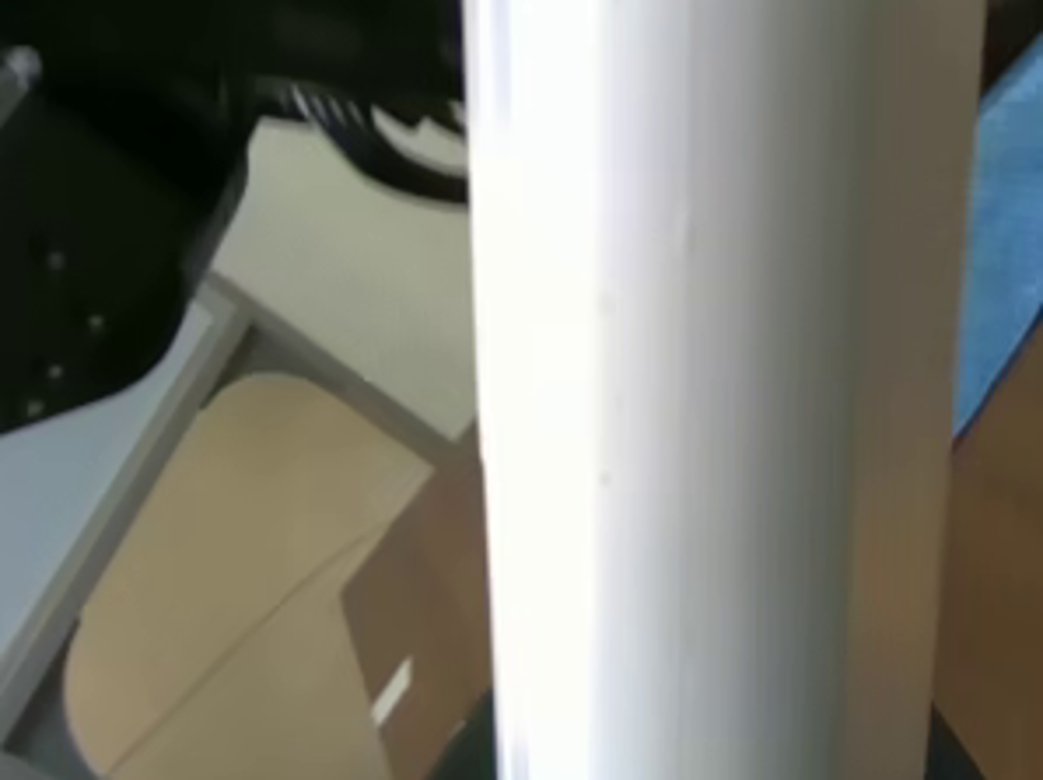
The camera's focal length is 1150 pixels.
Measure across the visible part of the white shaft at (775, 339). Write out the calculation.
Actual size ≈ 2.6 cm
Opposite edges: (481, 339), (950, 339)
Size in the image = 950 - 481 = 469 px
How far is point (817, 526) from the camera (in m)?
0.060
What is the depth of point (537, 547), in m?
0.063
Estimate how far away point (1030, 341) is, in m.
0.521
